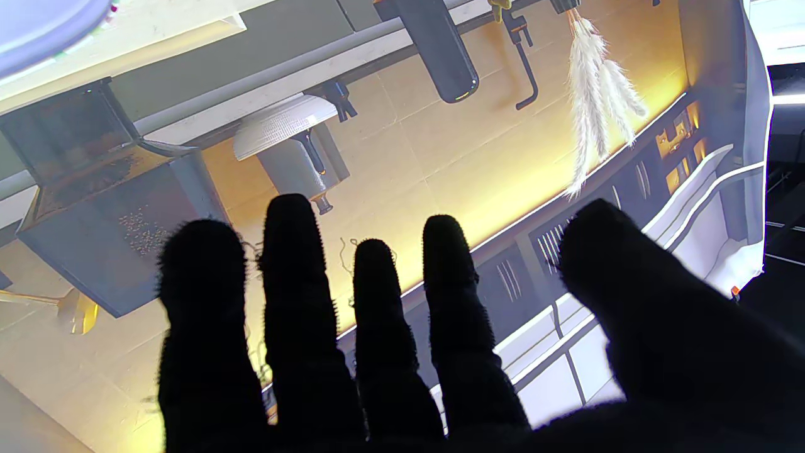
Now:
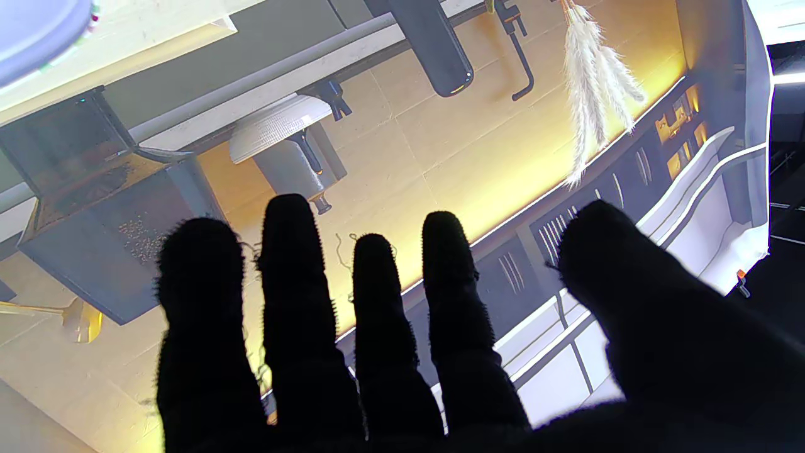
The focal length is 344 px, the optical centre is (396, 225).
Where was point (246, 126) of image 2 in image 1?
[251, 124]
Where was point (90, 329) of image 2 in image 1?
[85, 320]
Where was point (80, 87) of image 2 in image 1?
[88, 78]
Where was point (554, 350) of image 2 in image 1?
[549, 359]
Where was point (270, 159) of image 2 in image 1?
[273, 157]
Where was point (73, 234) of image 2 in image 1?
[73, 225]
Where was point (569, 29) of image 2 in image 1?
[574, 41]
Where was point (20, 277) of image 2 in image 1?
[17, 266]
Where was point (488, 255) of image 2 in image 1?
[487, 262]
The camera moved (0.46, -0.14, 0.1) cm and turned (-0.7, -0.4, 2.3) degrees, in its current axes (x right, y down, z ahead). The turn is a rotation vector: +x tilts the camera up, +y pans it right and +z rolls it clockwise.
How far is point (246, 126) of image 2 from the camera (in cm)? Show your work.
In image 1: (251, 124)
Lens distortion: small
With the camera's turn undone = (251, 124) rotated by (0.7, 0.4, -2.3) degrees = (249, 126)
Parallax in x = 249 − 246 = 3 px, too small to triangulate
Depth ≈ 45.2 cm
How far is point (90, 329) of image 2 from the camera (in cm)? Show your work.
In image 1: (85, 320)
Lens distortion: small
With the camera's turn undone = (85, 320) rotated by (0.7, 0.4, -2.3) degrees = (94, 327)
Parallax in x = 94 − 90 = 4 px, too small to triangulate
Depth ≈ 40.8 cm
